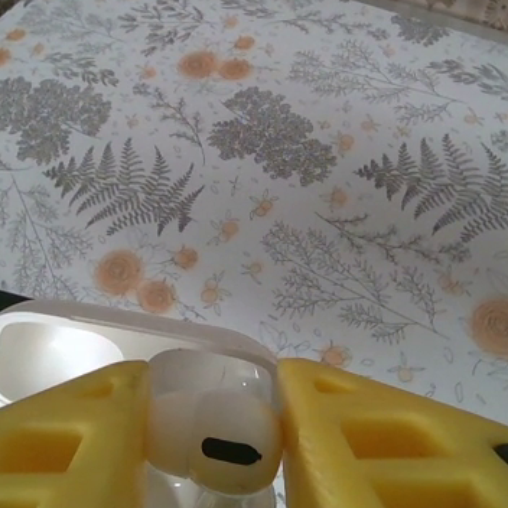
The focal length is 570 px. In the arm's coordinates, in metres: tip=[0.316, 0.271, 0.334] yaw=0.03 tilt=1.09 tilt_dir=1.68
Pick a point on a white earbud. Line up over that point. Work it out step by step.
White earbud: at (205, 420)
Where the gripper would land: (213, 386)
Offset right in the picture ≈ -0.001 m
Offset up in the picture ≈ -0.006 m
Picture right, in the arm's axes = (cos(yaw), sin(yaw)) = (cos(0.03), sin(0.03)) = (1.000, 0.030)
Picture up, in the arm's axes = (-sin(yaw), cos(yaw)) = (-0.030, 1.000)
Move = offset right × picture right + offset up × picture up = -0.001 × (1.000, 0.030) + (-0.006) × (-0.030, 1.000) = (-0.001, -0.006) m
Target = tip + move = (0.316, 0.271) + (-0.001, -0.006) = (0.315, 0.265) m
Distance to move = √((-0.001)² + (-0.006)²) = 0.006 m
Already lined up (within 0.02 m)? 0.006 < 0.02, so yes
